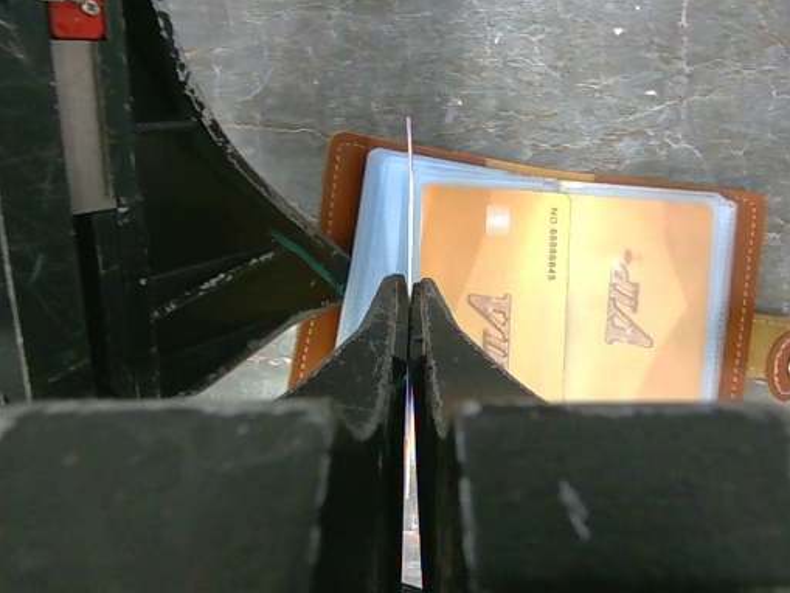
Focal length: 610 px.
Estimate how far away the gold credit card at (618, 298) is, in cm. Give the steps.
Actual size ≈ 4.7 cm
Edge pixels: (568, 297), (708, 302)
Apparent size = √((708 − 568)² + (302 − 297)²) = 140 px
Distance from the camera = focal length × actual size / apparent size = 610 × 4.7 / 140 = 20.5 cm
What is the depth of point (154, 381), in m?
0.128
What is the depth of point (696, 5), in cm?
22.0
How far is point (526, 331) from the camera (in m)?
0.211
